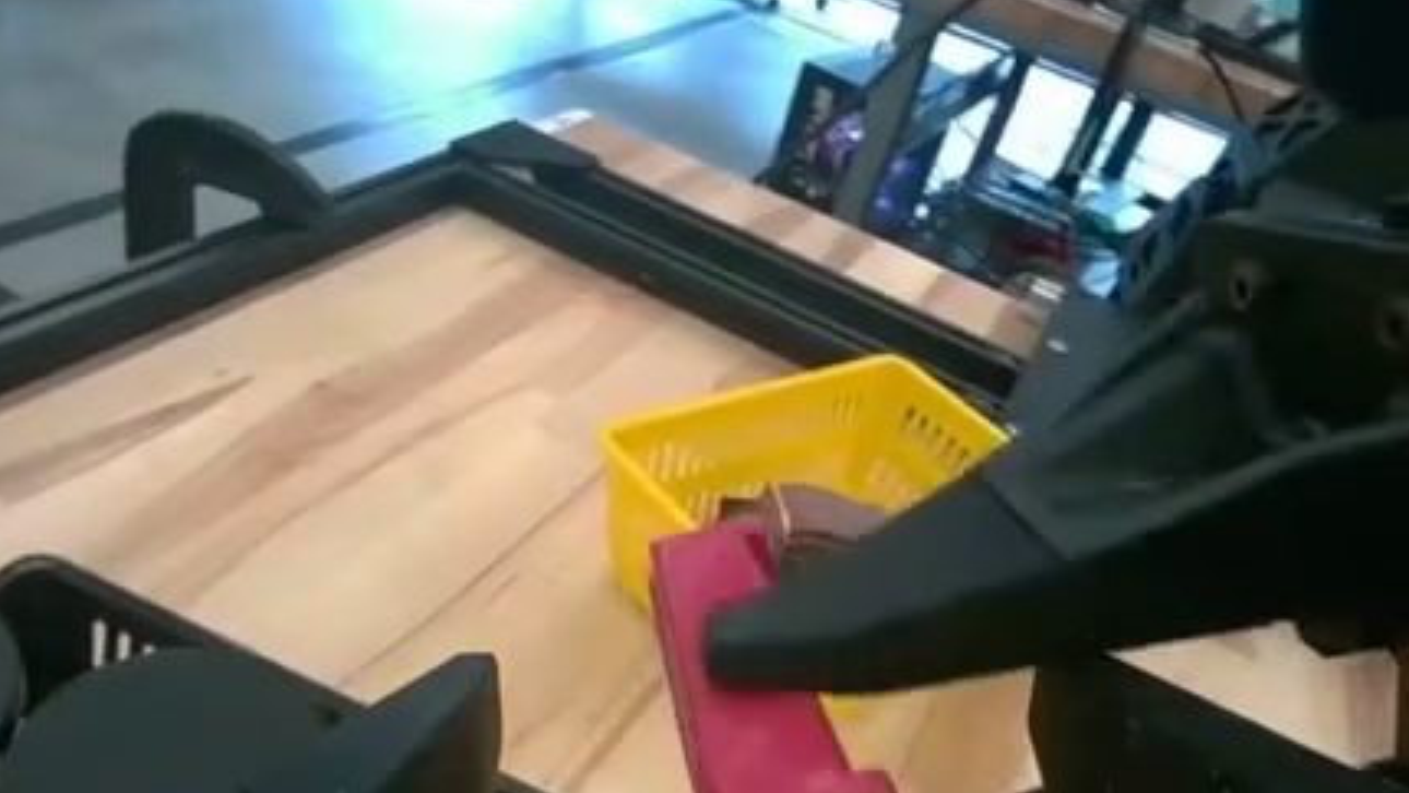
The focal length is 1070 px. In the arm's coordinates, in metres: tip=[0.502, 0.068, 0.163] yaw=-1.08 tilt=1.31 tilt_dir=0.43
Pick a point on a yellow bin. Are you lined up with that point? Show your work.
Yellow bin: pixel (860, 430)
Spot straight below the gripper: (780, 690)
Gap right in the picture ≈ 0.092 m
Gap up in the picture ≈ 0.287 m
Picture right, in the arm's axes = (cos(yaw), sin(yaw)) = (cos(-1.08), sin(-1.08)) = (0.471, -0.882)
Picture up, in the arm's axes = (-sin(yaw), cos(yaw)) = (0.882, 0.471)
Move = gap right × picture right + gap up × picture up = 0.092 × (0.471, -0.882) + 0.287 × (0.882, 0.471) = (0.296, 0.054) m
Target = tip + move = (0.502, 0.068) + (0.296, 0.054) = (0.798, 0.122) m
Length of the move = √(0.296² + 0.054²) = 0.301 m
Lined up (within 0.02 m)? 0.301 ≥ 0.02, so no
